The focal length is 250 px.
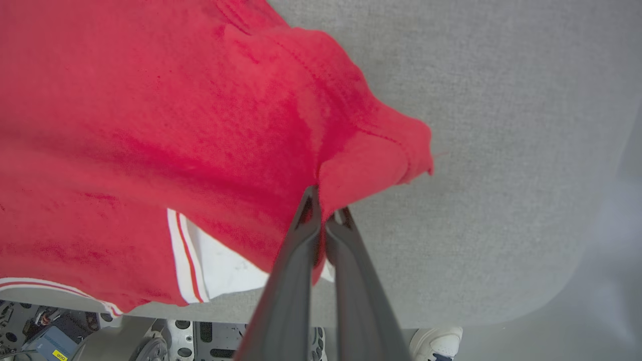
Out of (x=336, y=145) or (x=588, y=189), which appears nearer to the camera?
(x=336, y=145)

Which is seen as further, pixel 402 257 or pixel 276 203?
pixel 402 257

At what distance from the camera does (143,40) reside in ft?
0.433

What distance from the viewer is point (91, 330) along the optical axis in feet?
1.543

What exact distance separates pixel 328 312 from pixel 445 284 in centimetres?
10.1

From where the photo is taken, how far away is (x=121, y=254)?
17.4cm

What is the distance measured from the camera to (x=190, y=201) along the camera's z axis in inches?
6.04

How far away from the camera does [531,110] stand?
0.529 ft

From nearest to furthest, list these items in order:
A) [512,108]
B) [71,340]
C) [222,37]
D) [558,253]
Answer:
[222,37], [512,108], [558,253], [71,340]

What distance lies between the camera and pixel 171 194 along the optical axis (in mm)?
152

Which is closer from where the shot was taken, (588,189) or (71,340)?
(588,189)

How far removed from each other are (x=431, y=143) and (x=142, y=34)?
18.4 cm

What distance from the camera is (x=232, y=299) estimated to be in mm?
207

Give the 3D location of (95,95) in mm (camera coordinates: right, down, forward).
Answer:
(-132, -48, 139)

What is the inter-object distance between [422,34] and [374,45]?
1.21 inches

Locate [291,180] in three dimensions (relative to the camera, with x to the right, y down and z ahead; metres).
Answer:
(-0.018, 0.002, 0.157)

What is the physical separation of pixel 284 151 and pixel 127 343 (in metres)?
0.465

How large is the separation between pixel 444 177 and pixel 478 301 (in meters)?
0.131

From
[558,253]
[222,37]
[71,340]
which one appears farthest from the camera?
[71,340]

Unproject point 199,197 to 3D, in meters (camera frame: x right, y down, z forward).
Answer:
(-0.075, 0.013, 0.153)

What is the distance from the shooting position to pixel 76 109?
14.1 centimetres

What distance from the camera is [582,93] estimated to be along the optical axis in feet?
0.523

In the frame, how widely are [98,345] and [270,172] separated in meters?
0.469
